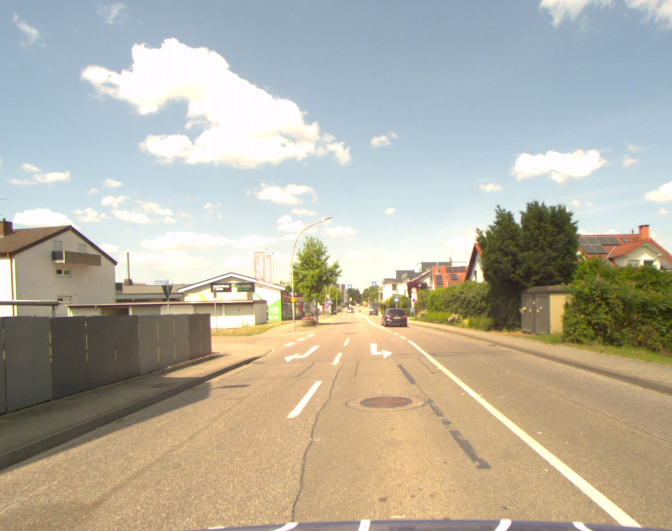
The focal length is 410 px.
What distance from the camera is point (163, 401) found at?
7.94 meters

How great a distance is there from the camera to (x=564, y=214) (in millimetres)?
18662

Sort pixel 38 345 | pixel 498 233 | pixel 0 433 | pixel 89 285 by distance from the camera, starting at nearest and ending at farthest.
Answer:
pixel 0 433, pixel 38 345, pixel 498 233, pixel 89 285

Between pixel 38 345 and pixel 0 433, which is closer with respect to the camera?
pixel 0 433

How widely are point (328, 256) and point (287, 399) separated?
32.5 m

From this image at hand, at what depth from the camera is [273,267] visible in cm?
4343

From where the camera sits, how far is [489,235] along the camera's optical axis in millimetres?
21479

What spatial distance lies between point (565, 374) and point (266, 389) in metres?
7.07

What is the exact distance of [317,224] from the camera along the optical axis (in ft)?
96.4

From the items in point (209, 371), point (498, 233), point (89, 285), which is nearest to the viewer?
point (209, 371)

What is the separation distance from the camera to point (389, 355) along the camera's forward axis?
14.1 metres

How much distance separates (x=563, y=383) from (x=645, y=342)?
7.20 metres

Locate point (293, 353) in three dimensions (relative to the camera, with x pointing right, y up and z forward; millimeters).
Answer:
(-1575, -3479, 16078)

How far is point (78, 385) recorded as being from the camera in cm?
792

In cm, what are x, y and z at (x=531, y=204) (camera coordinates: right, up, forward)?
(940, 284, 1950)

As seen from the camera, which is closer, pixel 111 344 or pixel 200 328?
pixel 111 344

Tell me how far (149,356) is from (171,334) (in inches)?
46.7

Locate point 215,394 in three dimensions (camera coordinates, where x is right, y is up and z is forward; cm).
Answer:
(-251, -276, 881)

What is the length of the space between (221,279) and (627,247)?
43.9 m

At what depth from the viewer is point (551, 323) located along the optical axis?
16.7 meters

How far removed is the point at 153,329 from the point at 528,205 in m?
17.1

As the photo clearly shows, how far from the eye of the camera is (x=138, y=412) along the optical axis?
7070 millimetres

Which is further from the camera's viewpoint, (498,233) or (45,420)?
(498,233)
